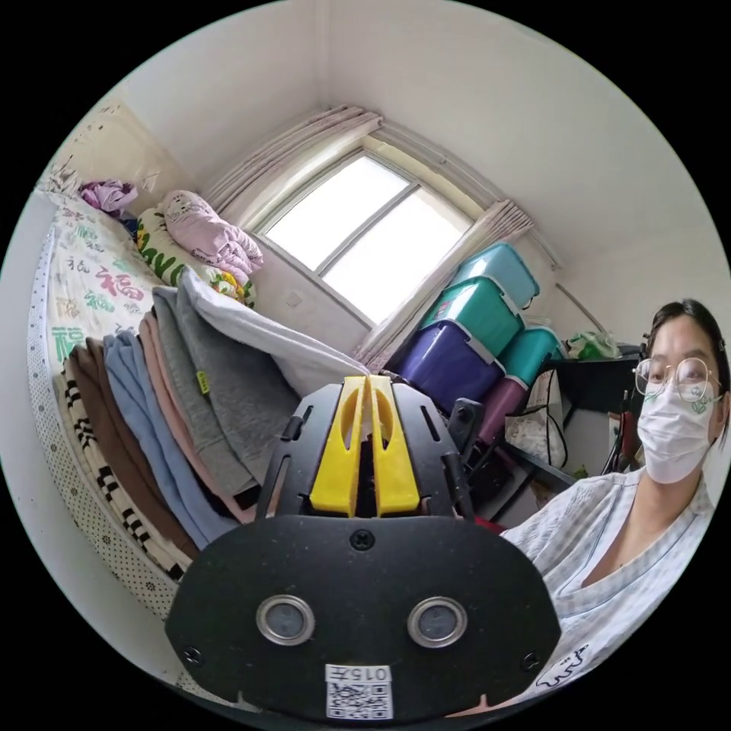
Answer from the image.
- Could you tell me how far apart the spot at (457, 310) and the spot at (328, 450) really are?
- 107.7 cm
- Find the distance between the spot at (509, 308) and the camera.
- 95.8 cm
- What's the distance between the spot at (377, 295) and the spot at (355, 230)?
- 69.8 cm
